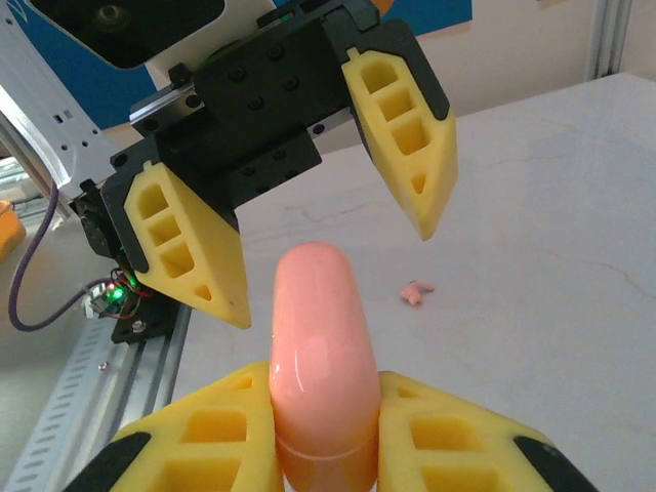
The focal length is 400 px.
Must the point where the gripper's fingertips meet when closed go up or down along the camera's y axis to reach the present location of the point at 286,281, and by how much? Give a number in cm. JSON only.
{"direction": "up", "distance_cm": 2.6}

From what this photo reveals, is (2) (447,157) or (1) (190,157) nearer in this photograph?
(2) (447,157)

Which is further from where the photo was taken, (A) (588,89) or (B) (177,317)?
(A) (588,89)

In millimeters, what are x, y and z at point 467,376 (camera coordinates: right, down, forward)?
(108, 100, 305)

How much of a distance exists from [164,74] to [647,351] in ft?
1.154

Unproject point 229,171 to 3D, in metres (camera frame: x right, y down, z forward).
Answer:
(-0.043, -0.033, 0.180)

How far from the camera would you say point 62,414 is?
14.69 inches

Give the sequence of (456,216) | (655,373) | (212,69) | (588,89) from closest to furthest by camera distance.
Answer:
(212,69)
(655,373)
(456,216)
(588,89)

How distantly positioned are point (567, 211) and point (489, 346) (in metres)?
0.201

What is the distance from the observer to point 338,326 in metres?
0.076

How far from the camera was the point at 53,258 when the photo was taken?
63.3 cm

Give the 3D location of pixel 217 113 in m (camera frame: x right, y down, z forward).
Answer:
(-0.043, -0.052, 0.158)

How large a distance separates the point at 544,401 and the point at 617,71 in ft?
2.313

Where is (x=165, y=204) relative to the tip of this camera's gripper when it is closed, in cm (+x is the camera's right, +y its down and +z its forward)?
(-5.9, -4.9, 5.1)

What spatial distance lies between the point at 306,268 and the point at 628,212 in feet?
1.438

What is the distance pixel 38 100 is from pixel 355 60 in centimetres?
35.0

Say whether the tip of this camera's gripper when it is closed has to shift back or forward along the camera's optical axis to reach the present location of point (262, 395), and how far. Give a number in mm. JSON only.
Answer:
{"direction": "back", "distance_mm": 17}

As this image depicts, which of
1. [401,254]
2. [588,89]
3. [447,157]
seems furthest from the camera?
[588,89]

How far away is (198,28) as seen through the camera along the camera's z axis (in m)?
0.125

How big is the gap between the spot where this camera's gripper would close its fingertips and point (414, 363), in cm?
25.1

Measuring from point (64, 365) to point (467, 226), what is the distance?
46.5cm

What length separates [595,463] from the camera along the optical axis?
0.790 feet

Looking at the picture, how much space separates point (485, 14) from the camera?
65.7 centimetres

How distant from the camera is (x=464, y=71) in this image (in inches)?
27.82

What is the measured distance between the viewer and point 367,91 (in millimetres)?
132

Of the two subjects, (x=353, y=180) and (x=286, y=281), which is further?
(x=353, y=180)

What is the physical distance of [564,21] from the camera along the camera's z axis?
67.6 cm
